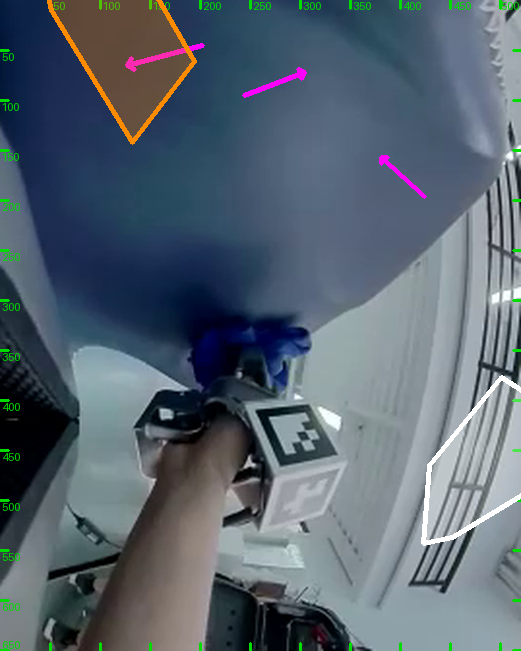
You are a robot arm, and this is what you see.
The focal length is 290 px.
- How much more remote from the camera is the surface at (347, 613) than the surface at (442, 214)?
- Around 172 cm deeper.
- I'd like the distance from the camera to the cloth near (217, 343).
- Roughly 32 cm from the viewpoint.
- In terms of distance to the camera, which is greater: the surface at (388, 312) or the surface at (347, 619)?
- The surface at (388, 312) is farther.
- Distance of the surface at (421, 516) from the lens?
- I'd say 219 cm.
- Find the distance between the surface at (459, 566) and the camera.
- 240 cm.
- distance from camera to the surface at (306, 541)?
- Close to 324 cm.
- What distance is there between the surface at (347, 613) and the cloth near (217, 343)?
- About 331 cm.
